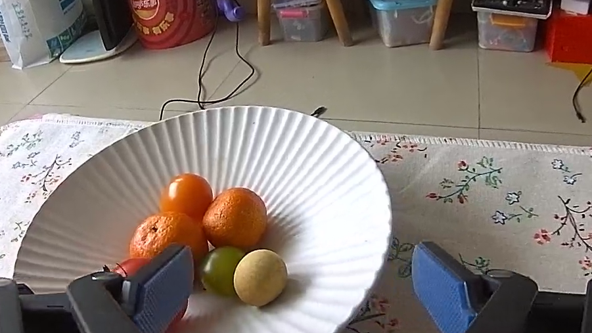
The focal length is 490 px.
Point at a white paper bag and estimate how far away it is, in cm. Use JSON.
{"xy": [41, 16], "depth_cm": 137.7}
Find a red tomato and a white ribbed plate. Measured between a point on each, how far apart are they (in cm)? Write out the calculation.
Red tomato: pixel (187, 194), depth ≈ 27.1 cm
White ribbed plate: pixel (326, 196), depth ≈ 27.0 cm
Offset in the image plane ≈ 7.8 cm
Depth offset = 27.1 - 27.0 = 0.1 cm
Straight-line distance = √(offset in the image plane² + depth offset²) = √(7.8² + 0.1²) = 7.8 cm
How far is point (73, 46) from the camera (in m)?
1.501
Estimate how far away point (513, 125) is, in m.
0.885
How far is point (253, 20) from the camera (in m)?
1.397
